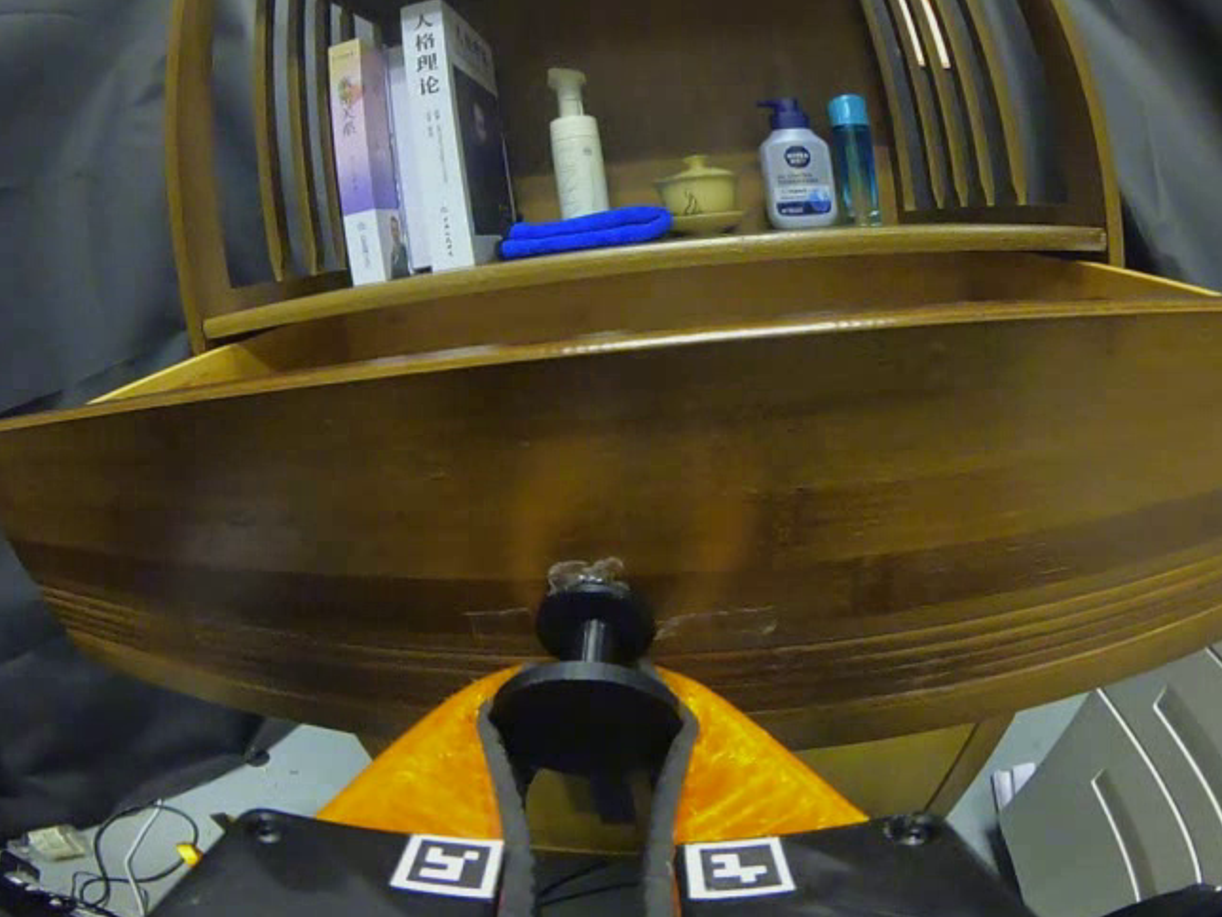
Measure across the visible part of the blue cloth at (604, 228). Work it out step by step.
True span ≈ 13.5 cm
Edges: (502, 243), (671, 219)
Apparent span = √((671 - 502)² + (243 - 219)²) = 171 px
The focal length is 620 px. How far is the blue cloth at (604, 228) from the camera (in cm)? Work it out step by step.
Distance = focal length × true span / apparent span = 620 × 13.5 / 171 = 48.9 cm
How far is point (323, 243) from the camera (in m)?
0.472
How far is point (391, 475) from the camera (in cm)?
14.5
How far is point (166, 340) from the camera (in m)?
0.766
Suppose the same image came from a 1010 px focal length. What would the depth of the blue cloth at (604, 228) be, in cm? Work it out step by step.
Distance = focal length × true span / apparent span = 1010 × 13.5 / 171 = 79.7 cm
